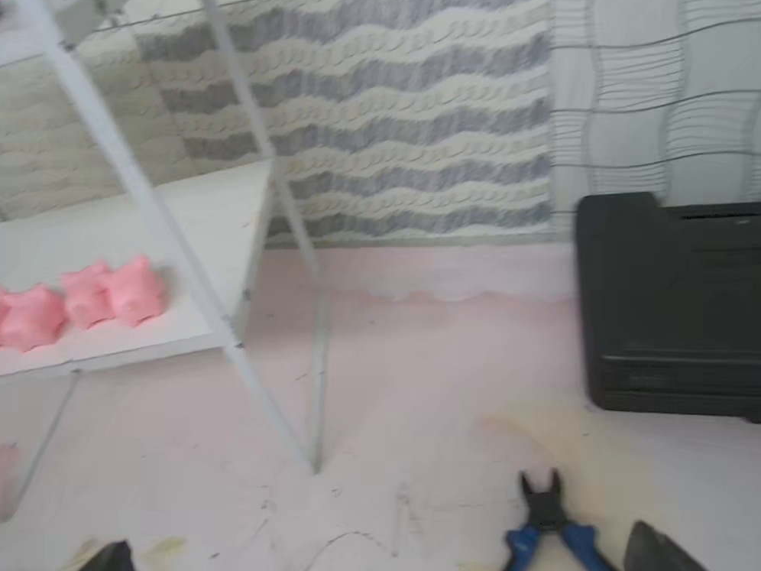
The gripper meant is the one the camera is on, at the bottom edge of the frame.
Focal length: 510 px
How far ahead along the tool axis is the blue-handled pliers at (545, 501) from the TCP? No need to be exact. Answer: It's 18 cm.
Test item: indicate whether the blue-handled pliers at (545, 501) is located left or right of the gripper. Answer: Confirmed: right.
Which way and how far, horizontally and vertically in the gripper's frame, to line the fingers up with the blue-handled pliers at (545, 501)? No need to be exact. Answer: Move 11 cm to the right and 19 cm down.
